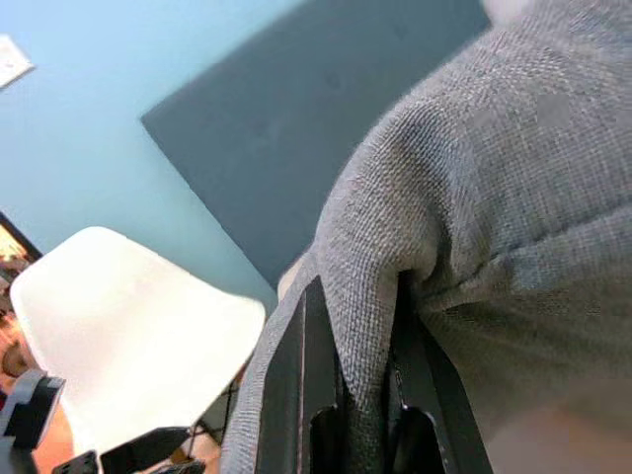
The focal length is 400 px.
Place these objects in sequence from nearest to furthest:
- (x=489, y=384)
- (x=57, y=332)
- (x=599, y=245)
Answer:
1. (x=599, y=245)
2. (x=489, y=384)
3. (x=57, y=332)

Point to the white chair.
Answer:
(118, 316)

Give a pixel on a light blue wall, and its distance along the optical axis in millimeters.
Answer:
(148, 64), 939 millimeters

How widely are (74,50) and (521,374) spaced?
42.80 inches

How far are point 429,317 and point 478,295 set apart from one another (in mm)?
14

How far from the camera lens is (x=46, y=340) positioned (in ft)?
2.779

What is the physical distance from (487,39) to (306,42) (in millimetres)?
924

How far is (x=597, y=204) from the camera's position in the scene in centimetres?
6.8

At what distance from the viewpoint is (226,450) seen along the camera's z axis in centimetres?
9.2

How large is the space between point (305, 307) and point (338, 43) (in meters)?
0.957

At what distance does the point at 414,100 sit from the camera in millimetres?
77

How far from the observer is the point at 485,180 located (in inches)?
2.96

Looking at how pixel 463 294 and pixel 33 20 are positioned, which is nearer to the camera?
pixel 463 294

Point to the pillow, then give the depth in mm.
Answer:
[513,197], 75 mm

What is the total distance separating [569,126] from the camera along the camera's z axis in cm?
6.9

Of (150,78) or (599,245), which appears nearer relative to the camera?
(599,245)

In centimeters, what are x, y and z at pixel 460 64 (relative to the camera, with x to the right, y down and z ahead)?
(2.9, -3.2, 7.8)

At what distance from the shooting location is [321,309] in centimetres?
8.1

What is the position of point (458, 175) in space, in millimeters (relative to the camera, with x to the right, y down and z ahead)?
(27, -10, 76)

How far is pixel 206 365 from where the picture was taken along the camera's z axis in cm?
83.6
